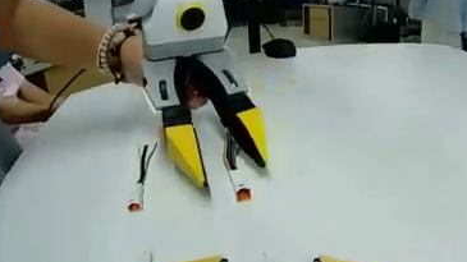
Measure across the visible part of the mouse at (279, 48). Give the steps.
Physical span ~ 7.5 cm
Opposite edges: (262, 48), (296, 48)
Span in the image = 296 - 262 = 34 px
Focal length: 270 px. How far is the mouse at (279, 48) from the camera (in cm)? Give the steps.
Depth = focal length * physical span / span in the image = 270 * 7.5 / 34 = 59.6 cm
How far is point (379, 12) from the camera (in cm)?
444.6
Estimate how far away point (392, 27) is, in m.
4.197
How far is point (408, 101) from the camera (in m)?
0.335
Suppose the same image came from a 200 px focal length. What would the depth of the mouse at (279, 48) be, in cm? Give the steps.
Depth = focal length * physical span / span in the image = 200 * 7.5 / 34 = 44.1 cm
